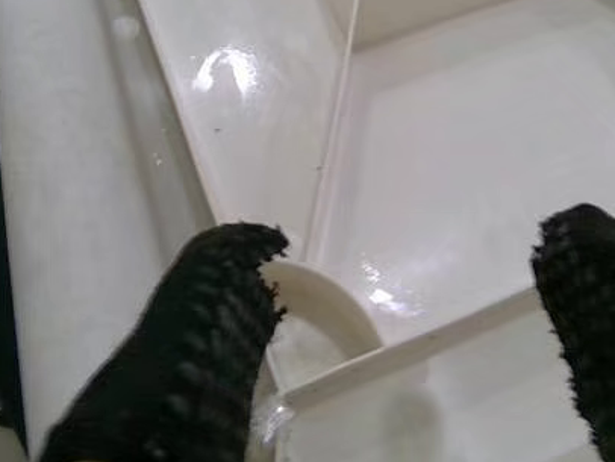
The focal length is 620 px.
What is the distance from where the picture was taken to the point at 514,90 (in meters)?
0.197

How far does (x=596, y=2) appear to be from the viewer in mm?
204

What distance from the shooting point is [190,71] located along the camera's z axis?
0.198 metres

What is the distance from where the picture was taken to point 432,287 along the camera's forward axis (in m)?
0.176

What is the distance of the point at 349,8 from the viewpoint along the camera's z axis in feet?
0.651

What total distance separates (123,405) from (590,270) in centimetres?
6.0

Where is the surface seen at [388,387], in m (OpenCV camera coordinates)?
(0.022, 0.042, 0.163)

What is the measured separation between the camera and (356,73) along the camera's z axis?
20.0 centimetres

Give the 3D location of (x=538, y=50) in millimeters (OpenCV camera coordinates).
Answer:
(79, -62, 201)

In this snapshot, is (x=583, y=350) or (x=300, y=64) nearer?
(x=583, y=350)

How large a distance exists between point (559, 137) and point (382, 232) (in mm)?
68

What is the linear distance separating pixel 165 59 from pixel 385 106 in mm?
72

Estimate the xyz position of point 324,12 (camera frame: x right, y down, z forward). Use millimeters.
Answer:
(6, -75, 206)

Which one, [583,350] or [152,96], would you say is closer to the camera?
[583,350]

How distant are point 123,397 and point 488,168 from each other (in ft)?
0.490

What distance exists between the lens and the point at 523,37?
20.3cm

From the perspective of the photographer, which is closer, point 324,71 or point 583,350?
point 583,350

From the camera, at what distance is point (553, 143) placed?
0.191 metres

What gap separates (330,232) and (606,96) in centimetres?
10.5

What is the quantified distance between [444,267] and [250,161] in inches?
2.65

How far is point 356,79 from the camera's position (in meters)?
0.199
